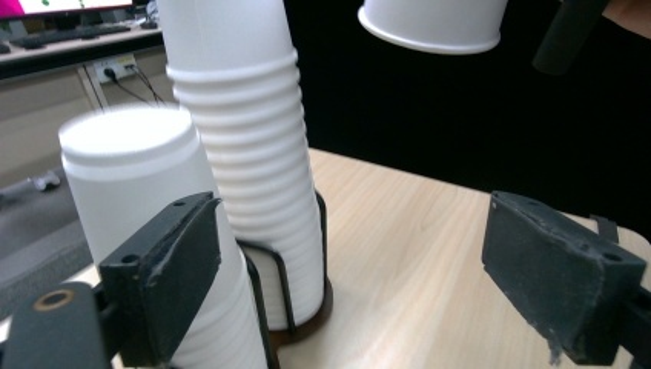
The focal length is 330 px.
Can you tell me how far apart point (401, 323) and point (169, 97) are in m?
1.707

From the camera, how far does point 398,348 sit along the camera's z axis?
314 mm

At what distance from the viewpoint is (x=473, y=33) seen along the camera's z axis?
187 mm

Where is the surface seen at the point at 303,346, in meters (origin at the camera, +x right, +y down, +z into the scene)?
(-0.020, 0.157, 0.319)

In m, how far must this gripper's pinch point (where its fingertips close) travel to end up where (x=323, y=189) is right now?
0.430

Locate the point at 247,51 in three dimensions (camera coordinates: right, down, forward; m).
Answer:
(-0.045, -0.078, 0.196)

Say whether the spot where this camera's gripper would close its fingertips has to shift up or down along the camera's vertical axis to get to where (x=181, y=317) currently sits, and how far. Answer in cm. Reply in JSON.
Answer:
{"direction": "down", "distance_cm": 2.4}

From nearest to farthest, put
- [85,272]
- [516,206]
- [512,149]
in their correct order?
[516,206], [85,272], [512,149]

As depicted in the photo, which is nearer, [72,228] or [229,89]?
[229,89]

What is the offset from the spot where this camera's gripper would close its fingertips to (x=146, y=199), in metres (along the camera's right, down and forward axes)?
(-0.092, 0.000, 0.040)

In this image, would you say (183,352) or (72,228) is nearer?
(183,352)

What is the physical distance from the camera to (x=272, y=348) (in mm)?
296

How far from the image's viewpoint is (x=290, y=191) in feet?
0.828

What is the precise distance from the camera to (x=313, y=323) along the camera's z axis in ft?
1.073

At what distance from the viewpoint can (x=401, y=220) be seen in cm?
46.8

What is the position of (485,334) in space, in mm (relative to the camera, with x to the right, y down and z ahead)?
(157, 146, 321)

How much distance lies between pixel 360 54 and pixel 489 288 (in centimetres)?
68.3

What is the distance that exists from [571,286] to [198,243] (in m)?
0.085

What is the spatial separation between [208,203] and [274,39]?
5.75 inches

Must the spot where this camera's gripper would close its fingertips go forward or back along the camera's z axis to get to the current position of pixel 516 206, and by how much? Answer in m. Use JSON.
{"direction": "back", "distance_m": 0.026}

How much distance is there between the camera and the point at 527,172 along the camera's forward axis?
75.8 cm

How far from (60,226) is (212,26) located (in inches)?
74.13

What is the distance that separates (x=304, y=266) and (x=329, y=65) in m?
0.774

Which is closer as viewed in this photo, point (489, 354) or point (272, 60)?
point (272, 60)

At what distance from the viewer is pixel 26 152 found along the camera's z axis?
1256mm

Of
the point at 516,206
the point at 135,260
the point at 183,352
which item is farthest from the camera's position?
the point at 183,352

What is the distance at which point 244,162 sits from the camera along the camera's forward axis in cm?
22.6
